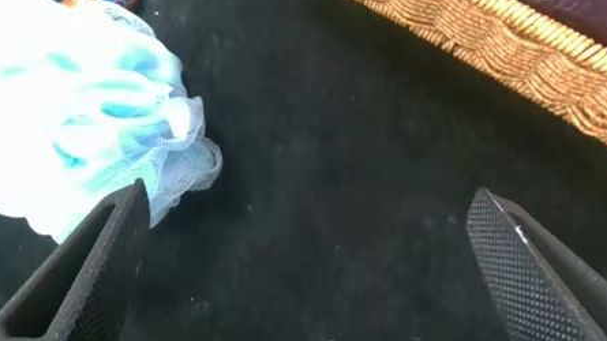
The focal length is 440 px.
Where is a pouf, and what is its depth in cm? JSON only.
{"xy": [68, 111], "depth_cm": 20.6}
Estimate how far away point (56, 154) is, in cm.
20.8
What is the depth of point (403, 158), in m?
0.259
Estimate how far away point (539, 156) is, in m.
0.239
